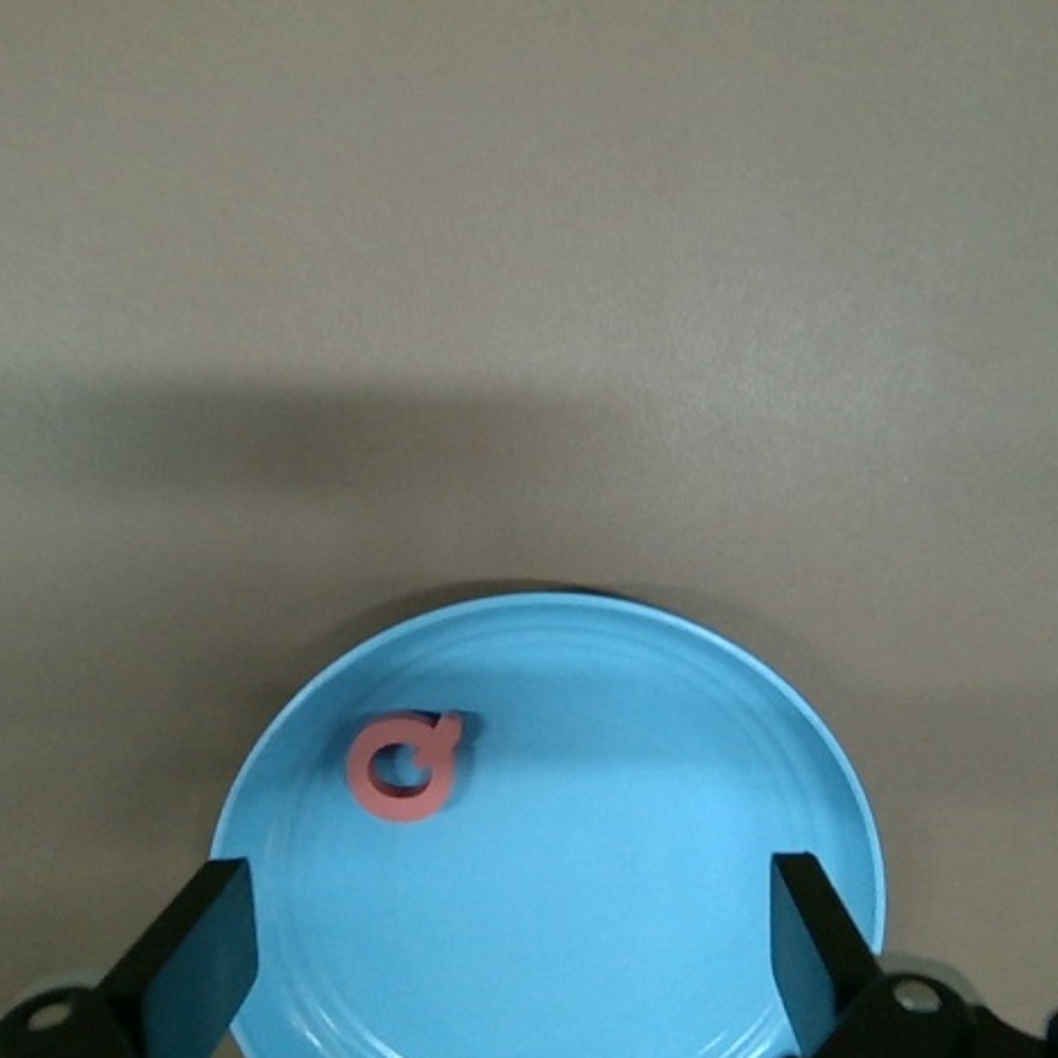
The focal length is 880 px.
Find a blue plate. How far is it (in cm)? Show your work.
Location: (558, 929)
Edge pixels: (216, 840), (875, 840)
Size in the image = 875 − 216 = 659 px
Physical size ≈ 18.7 cm
Depth = focal length × physical size / size in the image = 880 × 18.7 / 659 = 25.0 cm
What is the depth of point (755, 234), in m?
0.25
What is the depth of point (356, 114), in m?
0.24
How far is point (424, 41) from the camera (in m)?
0.24
